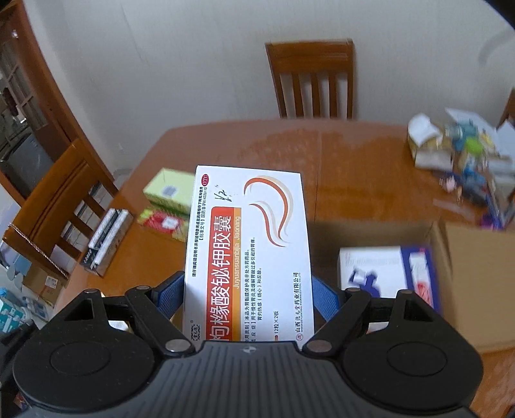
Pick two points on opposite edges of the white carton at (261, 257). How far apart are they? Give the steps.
Real size ≈ 6.4 cm
Opposite edges: (186, 257), (309, 257)
Size in the image = 309 - 186 = 123 px
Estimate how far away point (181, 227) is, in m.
0.384
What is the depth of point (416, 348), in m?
0.047
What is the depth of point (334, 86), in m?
0.896
